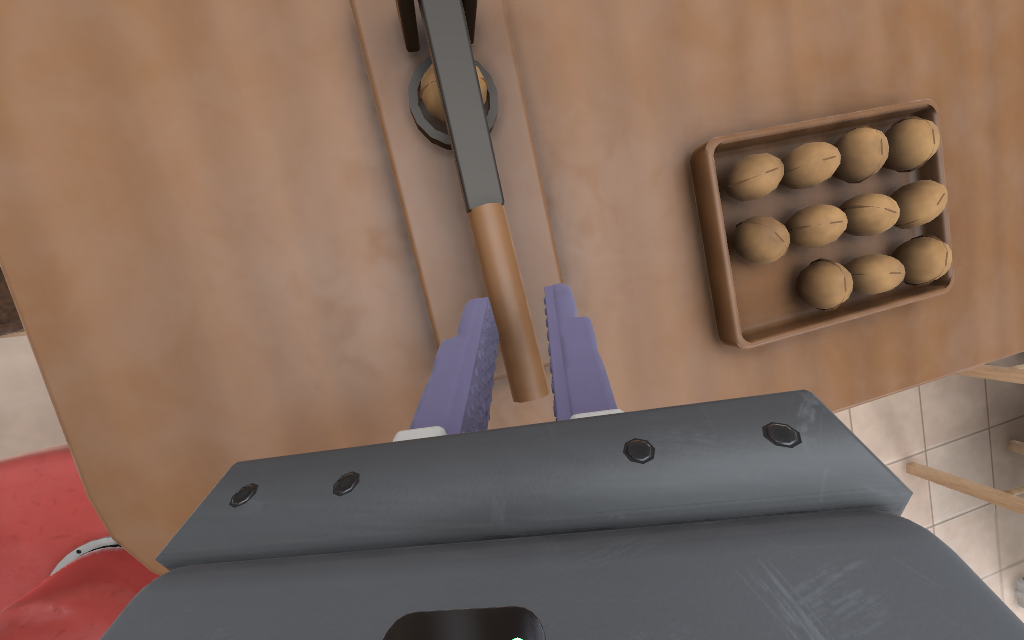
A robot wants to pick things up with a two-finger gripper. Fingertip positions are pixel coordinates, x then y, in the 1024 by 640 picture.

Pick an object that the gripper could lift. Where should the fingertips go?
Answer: [[797, 102], [805, 161]]

